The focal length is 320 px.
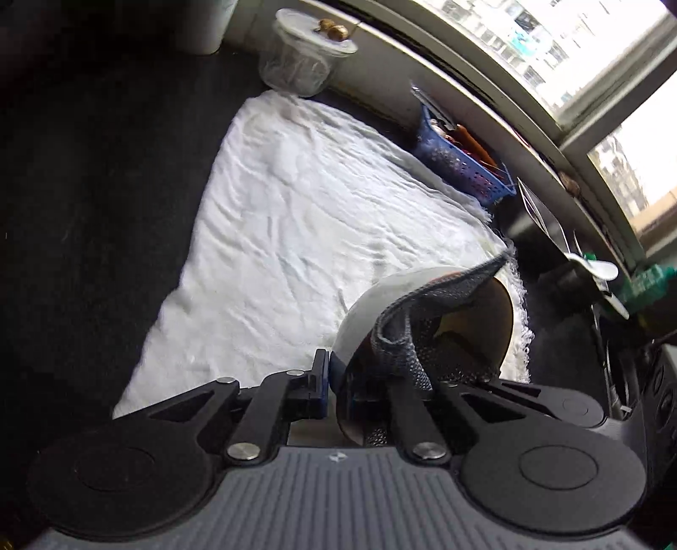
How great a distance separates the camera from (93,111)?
185 millimetres

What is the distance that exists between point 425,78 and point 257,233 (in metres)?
0.339

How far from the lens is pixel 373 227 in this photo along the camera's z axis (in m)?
0.273

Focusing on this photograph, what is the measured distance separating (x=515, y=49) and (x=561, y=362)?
0.516m

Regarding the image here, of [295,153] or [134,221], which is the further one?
[295,153]

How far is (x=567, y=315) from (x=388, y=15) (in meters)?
0.558

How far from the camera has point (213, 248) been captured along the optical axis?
0.189 meters

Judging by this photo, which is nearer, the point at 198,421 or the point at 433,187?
the point at 198,421

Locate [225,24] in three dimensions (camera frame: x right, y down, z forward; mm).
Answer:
(-141, -324, 281)

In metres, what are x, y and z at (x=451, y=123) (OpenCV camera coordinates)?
(0.164, -0.224, 0.389)

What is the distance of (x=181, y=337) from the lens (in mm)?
154

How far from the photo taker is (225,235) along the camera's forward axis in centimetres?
19.8

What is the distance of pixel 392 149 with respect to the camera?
35.5 cm

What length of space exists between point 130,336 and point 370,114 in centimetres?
39.2

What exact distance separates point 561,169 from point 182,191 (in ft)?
2.045

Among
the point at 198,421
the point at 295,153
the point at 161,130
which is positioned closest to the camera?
the point at 198,421

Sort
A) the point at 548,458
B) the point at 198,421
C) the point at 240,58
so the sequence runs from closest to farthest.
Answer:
the point at 548,458
the point at 198,421
the point at 240,58

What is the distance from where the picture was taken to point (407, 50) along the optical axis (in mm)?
344

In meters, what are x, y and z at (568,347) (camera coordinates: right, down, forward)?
(0.360, 0.104, 0.385)

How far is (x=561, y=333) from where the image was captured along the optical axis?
1.277ft

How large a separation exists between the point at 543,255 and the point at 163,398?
488 mm

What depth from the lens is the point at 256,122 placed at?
26.6 cm

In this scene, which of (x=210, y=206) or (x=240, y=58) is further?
(x=240, y=58)
